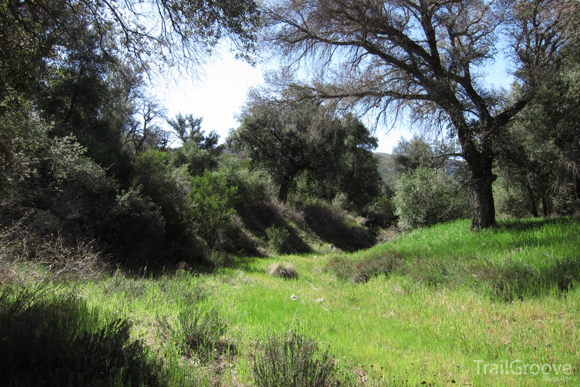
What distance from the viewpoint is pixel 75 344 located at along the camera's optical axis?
2812 millimetres

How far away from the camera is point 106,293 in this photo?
5.39 metres

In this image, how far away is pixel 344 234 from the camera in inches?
974

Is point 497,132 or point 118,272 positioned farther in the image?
point 497,132

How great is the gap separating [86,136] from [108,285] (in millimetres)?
11796

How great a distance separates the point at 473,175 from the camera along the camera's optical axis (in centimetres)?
952

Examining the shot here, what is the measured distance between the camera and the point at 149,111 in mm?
28688

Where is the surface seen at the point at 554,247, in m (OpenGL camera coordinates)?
(5.03, -1.03, -6.10)

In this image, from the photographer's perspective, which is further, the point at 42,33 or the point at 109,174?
the point at 109,174

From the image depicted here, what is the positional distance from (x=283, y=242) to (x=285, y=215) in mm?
5409

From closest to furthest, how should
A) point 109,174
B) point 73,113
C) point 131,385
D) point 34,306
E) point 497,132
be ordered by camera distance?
point 131,385 < point 34,306 < point 497,132 < point 109,174 < point 73,113

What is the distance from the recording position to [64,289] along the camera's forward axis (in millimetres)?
4965

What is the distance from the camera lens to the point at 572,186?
368 inches

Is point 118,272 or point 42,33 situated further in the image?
point 118,272

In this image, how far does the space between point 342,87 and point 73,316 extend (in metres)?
8.64

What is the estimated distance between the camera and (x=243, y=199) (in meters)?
21.8

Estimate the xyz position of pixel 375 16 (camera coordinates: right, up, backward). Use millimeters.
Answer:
(2142, 4440, -8070)

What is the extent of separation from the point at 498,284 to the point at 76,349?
19.4 feet

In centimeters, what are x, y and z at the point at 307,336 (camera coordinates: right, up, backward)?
(20, -166, -371)

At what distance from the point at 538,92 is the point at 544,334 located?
7443 mm

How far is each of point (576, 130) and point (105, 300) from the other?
11.4 m

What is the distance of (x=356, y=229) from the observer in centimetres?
2633

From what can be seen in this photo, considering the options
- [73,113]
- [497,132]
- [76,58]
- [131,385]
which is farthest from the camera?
[73,113]
